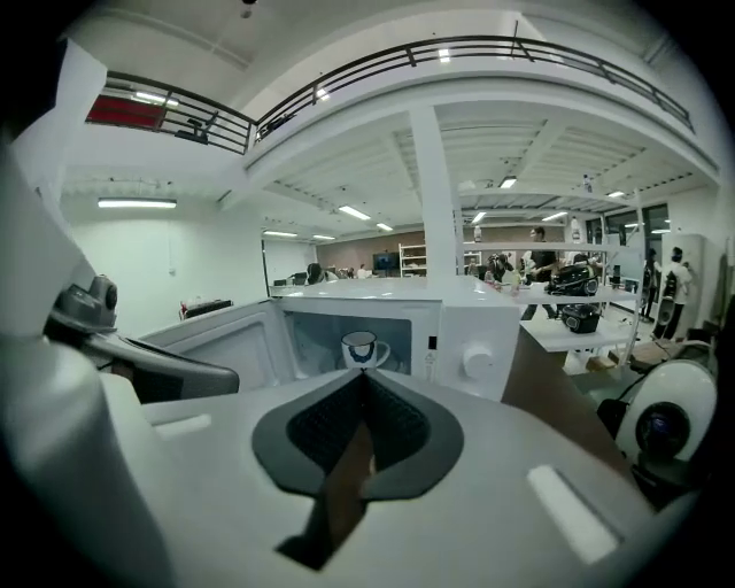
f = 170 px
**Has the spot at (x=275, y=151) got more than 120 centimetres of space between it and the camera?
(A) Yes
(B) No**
A

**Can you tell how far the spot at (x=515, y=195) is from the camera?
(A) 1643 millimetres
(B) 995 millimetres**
B

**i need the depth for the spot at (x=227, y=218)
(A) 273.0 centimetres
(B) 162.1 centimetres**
A

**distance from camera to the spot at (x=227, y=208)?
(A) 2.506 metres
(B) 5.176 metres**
A

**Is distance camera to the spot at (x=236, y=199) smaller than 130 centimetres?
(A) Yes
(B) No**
B

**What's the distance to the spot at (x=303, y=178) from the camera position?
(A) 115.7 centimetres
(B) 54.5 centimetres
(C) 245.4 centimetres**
C

